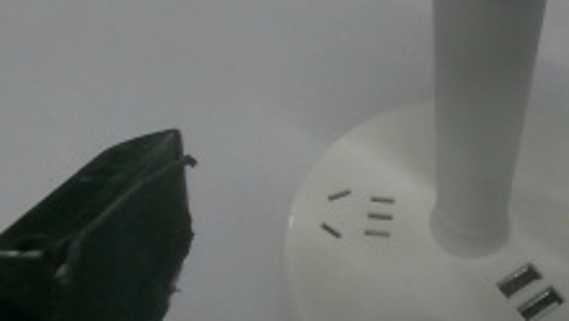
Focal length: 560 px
- Need depth of the spot at pixel x=270, y=94 from the camera. Report lengths in m.
- ~0.267 m
- The spot at pixel x=567, y=179 or the spot at pixel x=40, y=86, which one's closer?
- The spot at pixel x=567, y=179
- I'd like to know the distance between the spot at pixel x=270, y=94 and the spot at pixel x=265, y=280. Report lengths in m.
- ~0.098 m
- Which is closest to the camera between the spot at pixel x=241, y=156 and the spot at pixel x=265, y=280?
- The spot at pixel x=265, y=280
- Measure the spot at pixel x=360, y=231 to the spot at pixel x=40, y=86, straight line. Report lengths in m.
- ~0.200 m
- Has the spot at pixel x=360, y=231 got more than 0.11 m of space between it and the camera? Write 1 for yes and 0 for no.
- 1
- Please verify whether the lens is less than 0.2 m from the spot at pixel x=109, y=9. Write 1 for yes and 0 for no.
- 0
